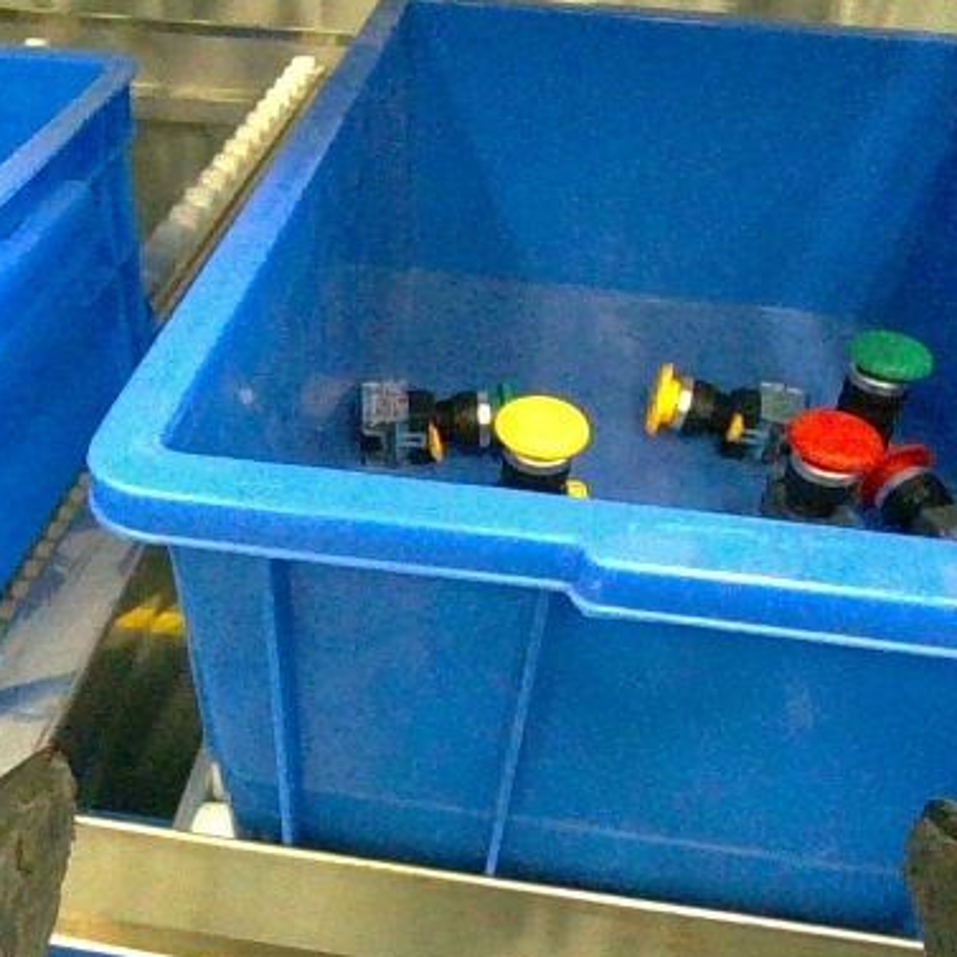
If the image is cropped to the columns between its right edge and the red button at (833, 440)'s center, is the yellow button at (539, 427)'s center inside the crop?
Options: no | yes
no
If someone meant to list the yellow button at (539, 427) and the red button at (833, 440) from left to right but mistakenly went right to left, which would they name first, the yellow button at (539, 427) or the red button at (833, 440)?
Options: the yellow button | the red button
the red button
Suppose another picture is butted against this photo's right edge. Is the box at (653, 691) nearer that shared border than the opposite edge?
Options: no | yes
yes
